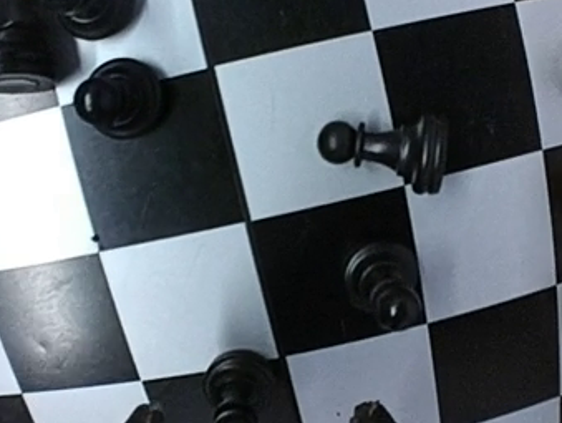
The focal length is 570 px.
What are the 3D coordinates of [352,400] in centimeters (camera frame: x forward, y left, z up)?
(12.5, -1.6, -4.3)

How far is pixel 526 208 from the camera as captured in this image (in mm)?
115

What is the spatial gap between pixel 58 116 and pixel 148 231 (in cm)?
3.0

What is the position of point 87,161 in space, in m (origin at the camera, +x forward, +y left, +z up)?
(0.111, 0.040, 0.010)

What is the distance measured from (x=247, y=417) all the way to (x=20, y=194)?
6.6 cm

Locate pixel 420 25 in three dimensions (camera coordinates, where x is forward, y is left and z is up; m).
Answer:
(0.106, -0.028, 0.036)

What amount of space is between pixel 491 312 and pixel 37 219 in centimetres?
10.1

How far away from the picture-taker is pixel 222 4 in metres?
0.10

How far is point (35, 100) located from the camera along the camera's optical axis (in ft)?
0.35

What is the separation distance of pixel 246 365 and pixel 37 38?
0.254 ft

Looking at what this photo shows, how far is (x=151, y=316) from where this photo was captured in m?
0.12

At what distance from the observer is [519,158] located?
4.44 inches

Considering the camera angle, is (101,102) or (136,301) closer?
(101,102)

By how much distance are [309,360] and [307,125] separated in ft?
0.17

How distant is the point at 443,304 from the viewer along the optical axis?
0.12 m

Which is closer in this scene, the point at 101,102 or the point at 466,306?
the point at 101,102

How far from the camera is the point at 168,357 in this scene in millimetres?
122

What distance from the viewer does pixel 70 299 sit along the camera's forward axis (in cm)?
11.8

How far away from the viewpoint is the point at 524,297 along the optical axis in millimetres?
120

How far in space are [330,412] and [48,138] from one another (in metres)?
0.09
